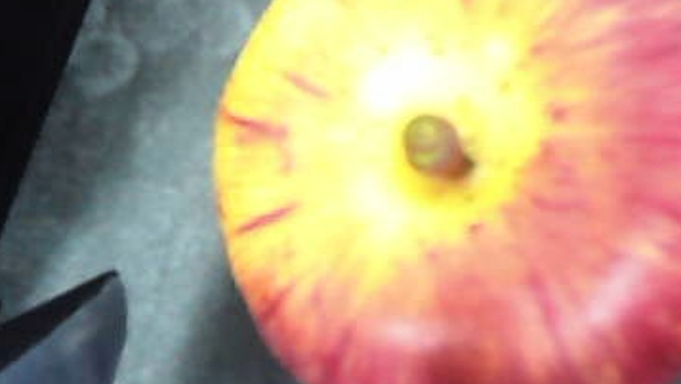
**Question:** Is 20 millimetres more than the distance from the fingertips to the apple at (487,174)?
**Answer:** No.

